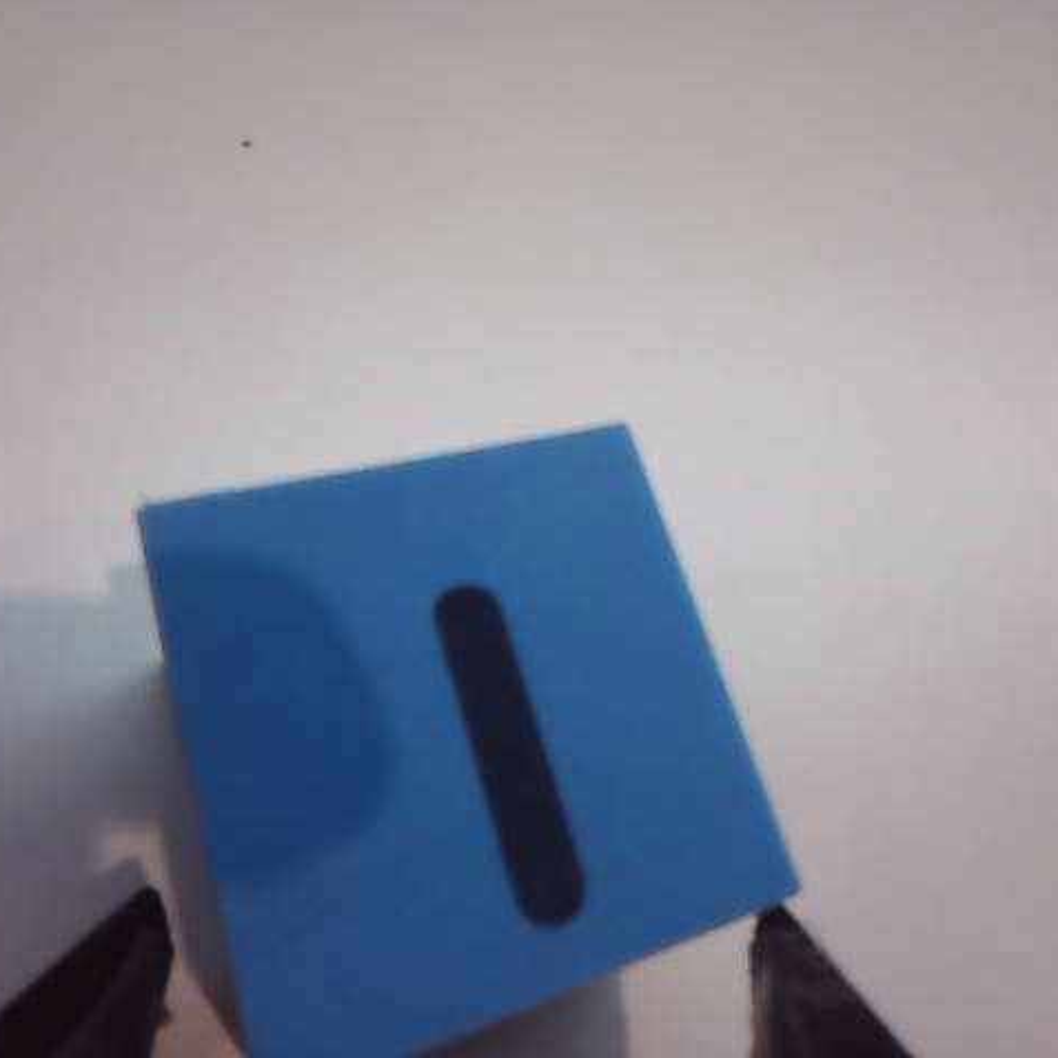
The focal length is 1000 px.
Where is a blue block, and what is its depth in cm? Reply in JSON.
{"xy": [480, 792], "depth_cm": 9.0}
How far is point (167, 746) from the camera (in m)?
0.131
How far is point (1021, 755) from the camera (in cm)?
16.8
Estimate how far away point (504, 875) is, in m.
0.088
